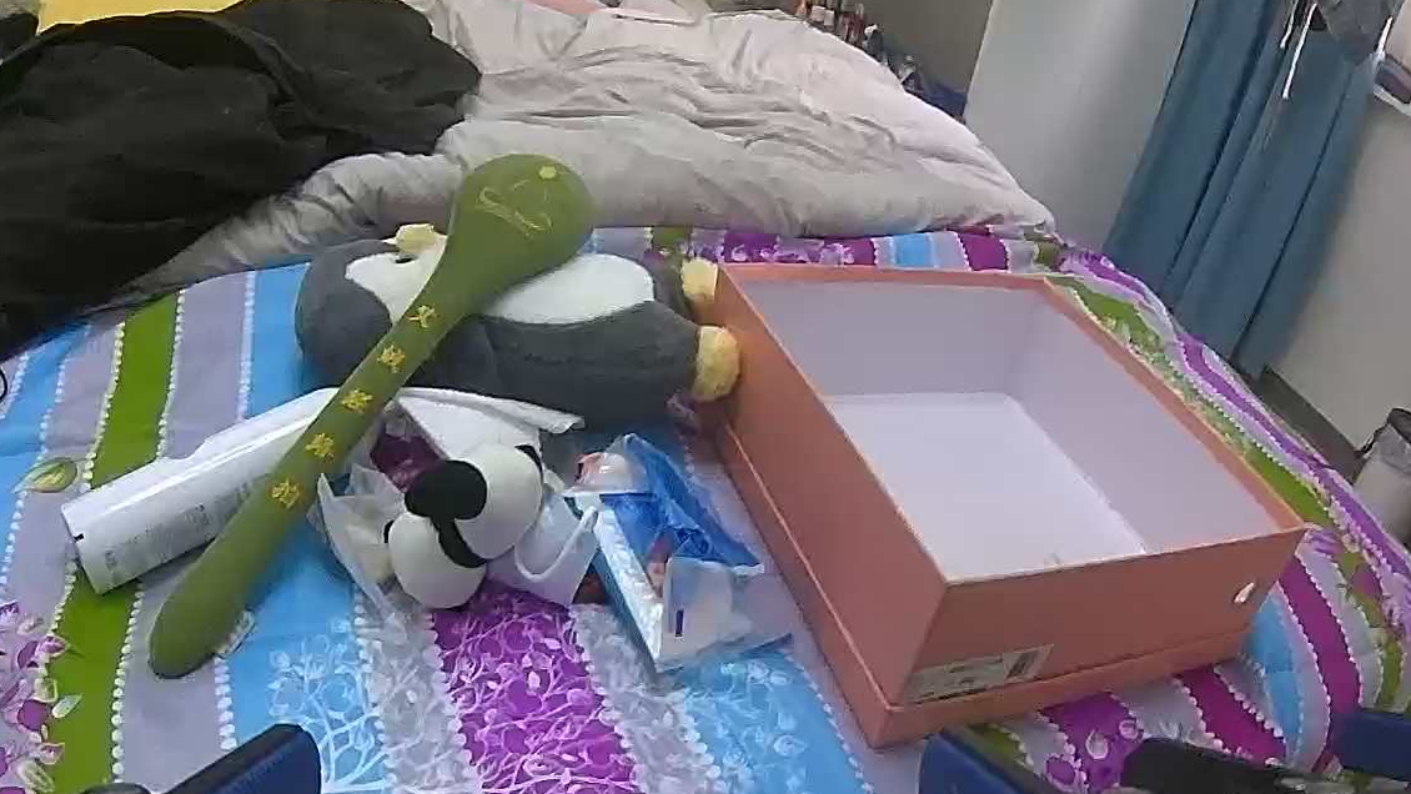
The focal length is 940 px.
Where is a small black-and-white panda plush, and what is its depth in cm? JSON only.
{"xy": [468, 514], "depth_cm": 46.3}
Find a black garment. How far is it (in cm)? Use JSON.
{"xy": [121, 136], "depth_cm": 64.3}
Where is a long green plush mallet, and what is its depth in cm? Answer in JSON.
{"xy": [523, 215], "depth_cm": 61.9}
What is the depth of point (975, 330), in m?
0.740
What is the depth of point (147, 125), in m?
0.656
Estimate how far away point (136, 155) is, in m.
0.645
